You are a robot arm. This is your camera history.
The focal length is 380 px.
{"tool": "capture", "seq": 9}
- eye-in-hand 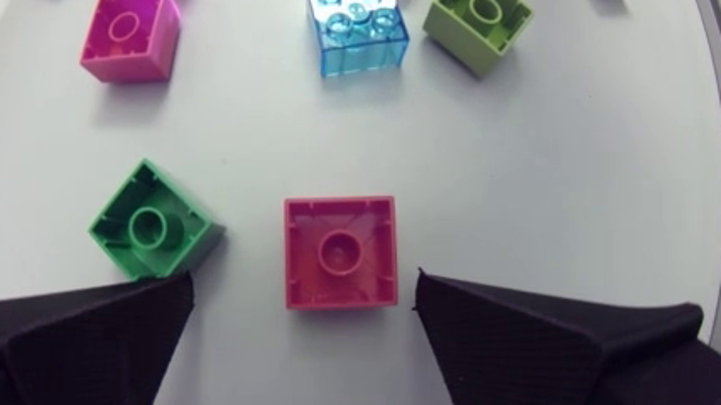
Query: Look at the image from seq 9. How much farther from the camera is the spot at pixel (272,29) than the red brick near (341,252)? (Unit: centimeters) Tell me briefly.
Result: About 2.4 centimeters.
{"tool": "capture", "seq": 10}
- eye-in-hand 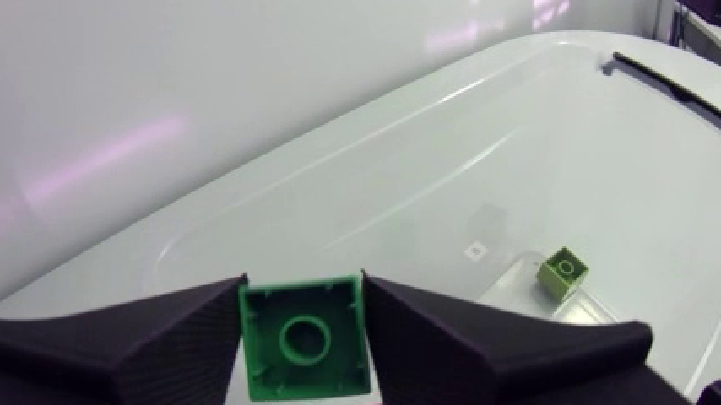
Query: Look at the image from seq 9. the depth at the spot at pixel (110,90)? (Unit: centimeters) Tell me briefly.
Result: The camera is 12.8 centimeters from the spot at pixel (110,90).
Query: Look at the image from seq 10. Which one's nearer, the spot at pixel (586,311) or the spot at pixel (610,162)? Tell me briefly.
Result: Should be the spot at pixel (586,311).
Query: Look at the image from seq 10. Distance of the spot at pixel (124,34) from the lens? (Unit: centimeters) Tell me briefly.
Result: 29.5 centimeters, roughly.
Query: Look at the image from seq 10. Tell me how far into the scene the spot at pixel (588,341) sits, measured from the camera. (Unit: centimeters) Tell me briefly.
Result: The depth is 4.8 centimeters.
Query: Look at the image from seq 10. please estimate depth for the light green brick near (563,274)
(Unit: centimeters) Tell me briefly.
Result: Roughly 27.0 centimeters.
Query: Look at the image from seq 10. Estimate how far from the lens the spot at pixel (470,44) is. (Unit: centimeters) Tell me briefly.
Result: About 60.1 centimeters.
